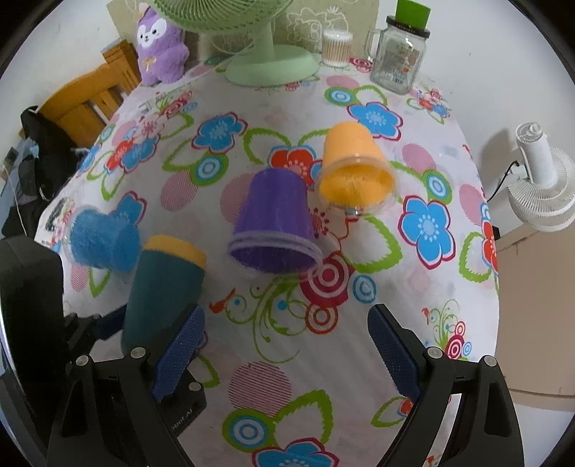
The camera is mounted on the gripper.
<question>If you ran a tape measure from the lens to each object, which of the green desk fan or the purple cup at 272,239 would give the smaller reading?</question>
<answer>the purple cup</answer>
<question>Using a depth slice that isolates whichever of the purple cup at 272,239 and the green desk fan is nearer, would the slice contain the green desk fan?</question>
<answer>no</answer>
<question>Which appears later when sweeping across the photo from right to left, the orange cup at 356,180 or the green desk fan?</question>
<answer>the green desk fan</answer>
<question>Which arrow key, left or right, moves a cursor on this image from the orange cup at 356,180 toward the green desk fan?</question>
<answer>left</answer>
